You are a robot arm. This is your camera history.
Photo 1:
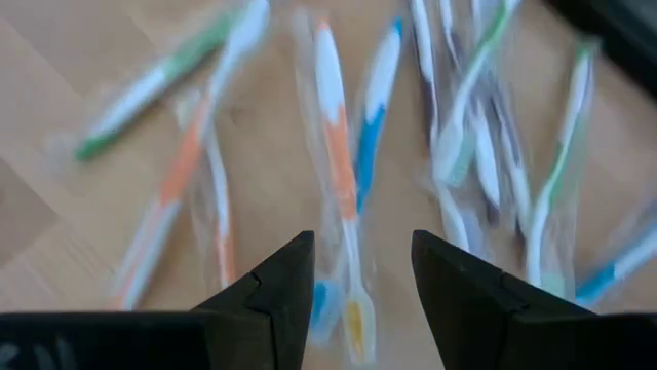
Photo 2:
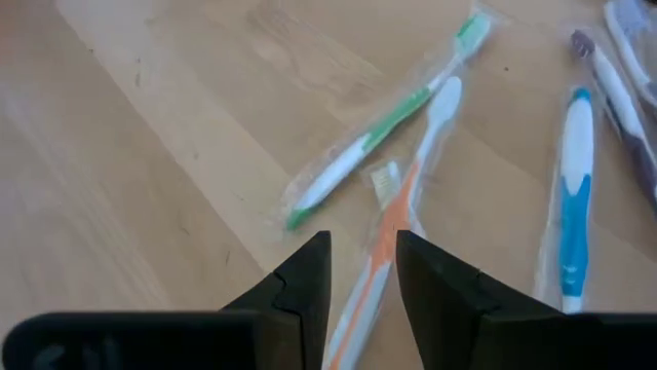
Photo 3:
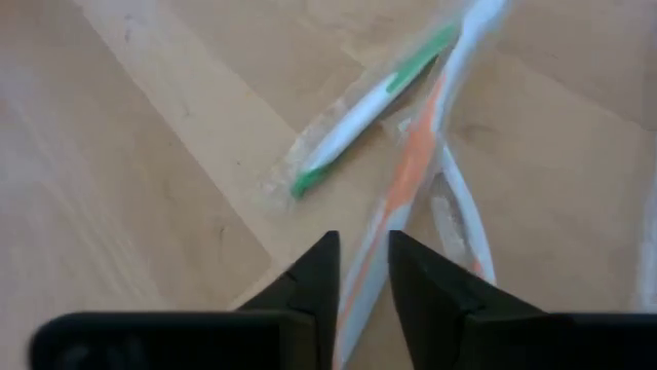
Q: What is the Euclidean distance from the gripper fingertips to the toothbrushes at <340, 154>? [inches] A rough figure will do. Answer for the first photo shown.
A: 3
